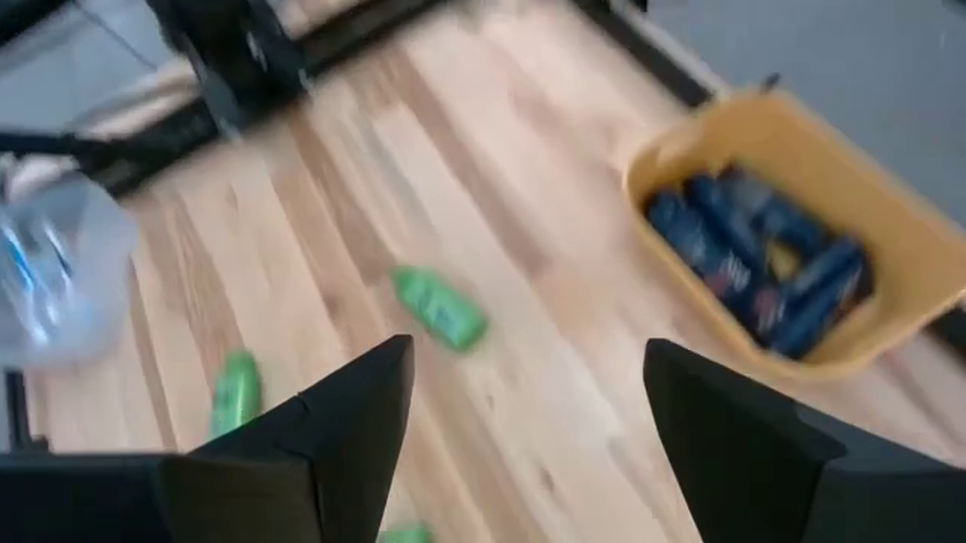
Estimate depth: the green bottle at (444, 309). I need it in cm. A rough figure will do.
42 centimetres
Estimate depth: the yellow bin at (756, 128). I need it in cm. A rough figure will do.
40 centimetres
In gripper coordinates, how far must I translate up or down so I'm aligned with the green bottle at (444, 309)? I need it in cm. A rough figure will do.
down: 12 centimetres
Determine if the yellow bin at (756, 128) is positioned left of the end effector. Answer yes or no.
no
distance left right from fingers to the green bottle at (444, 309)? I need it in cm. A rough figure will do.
left: 5 centimetres
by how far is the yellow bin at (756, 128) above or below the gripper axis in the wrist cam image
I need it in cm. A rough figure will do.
up: 3 centimetres
